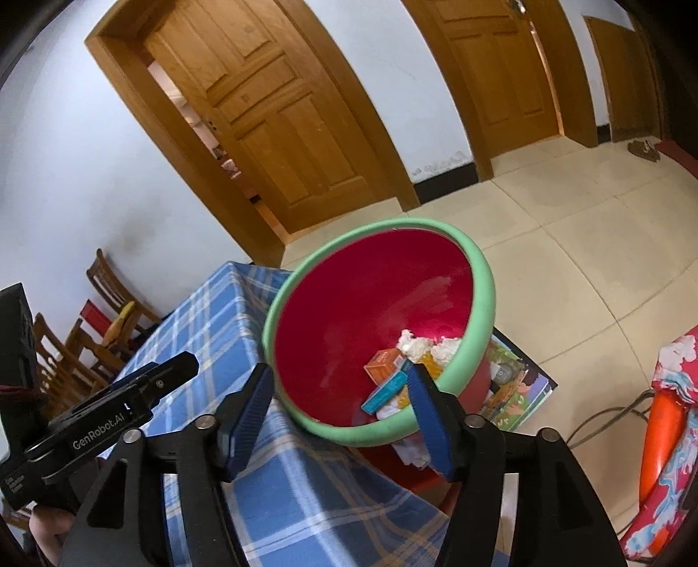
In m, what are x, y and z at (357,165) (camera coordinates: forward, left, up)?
(1.354, -0.076, 0.733)

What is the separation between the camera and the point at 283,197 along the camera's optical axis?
5.227ft

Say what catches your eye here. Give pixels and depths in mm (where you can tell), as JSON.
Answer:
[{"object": "picture mat", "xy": [519, 383], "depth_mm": 341}, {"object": "orange box", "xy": [384, 364], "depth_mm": 402}, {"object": "teal box", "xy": [384, 395], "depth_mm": 368}, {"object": "blue plaid cloth", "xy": [208, 332], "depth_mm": 337}, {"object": "red floral cloth", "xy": [678, 368]}]

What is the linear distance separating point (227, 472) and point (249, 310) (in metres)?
0.297

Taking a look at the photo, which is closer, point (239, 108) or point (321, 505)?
point (321, 505)

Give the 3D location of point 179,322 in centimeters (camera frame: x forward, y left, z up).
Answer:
(42.4, 29.6, -4.2)

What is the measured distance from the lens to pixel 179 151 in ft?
3.315

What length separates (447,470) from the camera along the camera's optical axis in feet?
0.202

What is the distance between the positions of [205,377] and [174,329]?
0.673ft

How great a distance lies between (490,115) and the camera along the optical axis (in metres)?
1.099

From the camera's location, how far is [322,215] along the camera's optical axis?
163.9 cm

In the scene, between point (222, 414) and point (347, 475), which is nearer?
point (222, 414)

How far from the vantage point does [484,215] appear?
1018mm

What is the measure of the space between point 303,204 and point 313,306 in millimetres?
1409

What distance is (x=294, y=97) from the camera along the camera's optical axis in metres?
1.087

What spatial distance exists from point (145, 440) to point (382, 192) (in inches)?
61.37

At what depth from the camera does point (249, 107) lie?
1143mm

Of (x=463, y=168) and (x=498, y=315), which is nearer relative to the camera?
(x=498, y=315)
